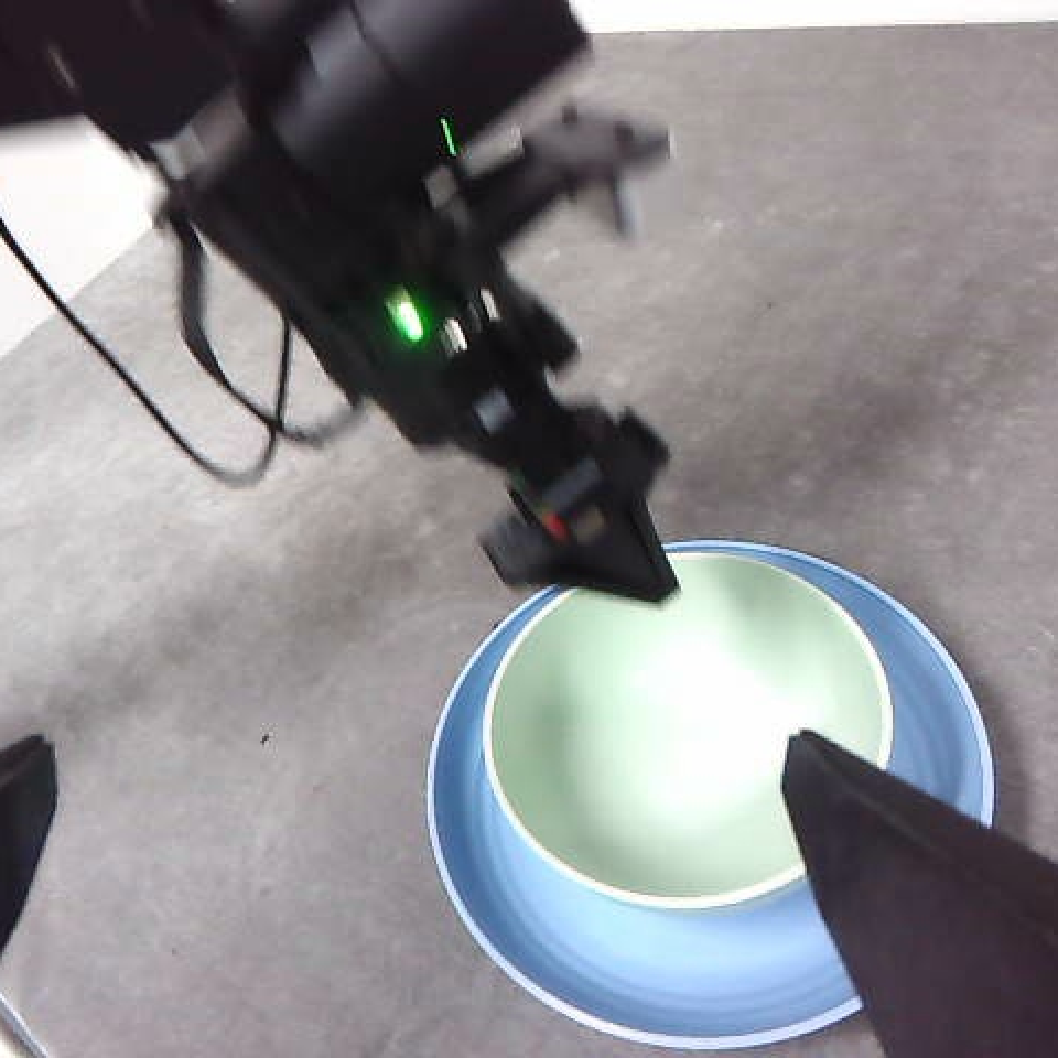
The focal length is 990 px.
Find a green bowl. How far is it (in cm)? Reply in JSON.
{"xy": [638, 717], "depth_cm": 39.9}
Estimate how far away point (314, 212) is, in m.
0.242
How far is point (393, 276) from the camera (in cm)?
25.4
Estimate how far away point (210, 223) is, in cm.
24.2
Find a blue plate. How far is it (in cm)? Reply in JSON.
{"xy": [741, 975], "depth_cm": 33.2}
